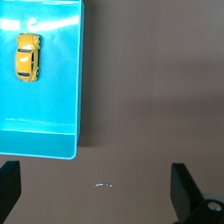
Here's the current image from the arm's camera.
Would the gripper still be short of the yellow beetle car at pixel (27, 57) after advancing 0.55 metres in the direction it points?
Nope
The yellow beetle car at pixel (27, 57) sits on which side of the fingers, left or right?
left
